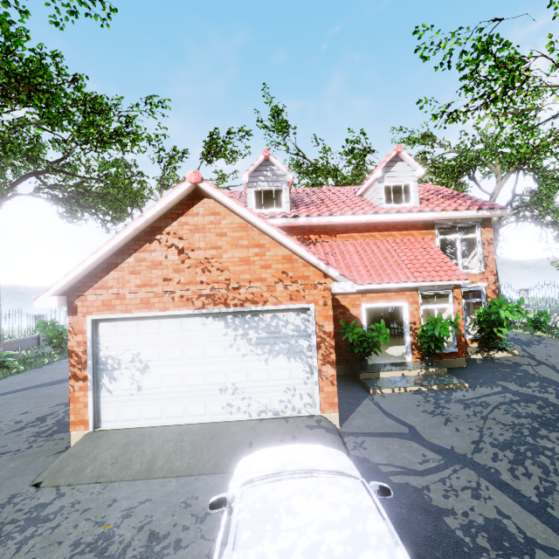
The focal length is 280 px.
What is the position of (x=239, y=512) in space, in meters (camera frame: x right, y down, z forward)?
(-0.33, 1.91, 2.29)

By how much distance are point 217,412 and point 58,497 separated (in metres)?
2.91

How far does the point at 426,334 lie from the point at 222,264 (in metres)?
7.36

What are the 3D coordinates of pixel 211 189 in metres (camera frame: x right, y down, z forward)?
(-1.52, -2.01, 6.27)

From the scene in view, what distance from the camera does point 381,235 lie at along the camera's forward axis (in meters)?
12.8

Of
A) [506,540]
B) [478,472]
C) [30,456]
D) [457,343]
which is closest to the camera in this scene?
[506,540]

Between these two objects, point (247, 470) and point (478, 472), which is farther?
point (478, 472)

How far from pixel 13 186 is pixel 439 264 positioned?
18.9 meters

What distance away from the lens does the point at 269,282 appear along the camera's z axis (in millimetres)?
6523

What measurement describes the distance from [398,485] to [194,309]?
16.6 ft

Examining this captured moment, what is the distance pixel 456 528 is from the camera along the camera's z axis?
3.66m

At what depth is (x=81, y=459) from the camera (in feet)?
17.8

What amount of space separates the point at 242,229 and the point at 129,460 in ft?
17.1

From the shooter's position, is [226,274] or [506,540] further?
[226,274]

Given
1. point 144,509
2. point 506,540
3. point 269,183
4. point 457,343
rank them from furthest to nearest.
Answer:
1. point 269,183
2. point 457,343
3. point 144,509
4. point 506,540

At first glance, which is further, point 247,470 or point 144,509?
point 144,509

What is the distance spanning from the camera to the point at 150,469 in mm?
5172

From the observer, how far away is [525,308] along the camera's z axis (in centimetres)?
1930

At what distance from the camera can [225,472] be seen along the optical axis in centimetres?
507

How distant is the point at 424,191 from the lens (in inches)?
608

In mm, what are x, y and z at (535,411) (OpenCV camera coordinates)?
(6198, 3199, 6758)

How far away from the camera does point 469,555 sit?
330 centimetres

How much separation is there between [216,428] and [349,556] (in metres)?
4.88
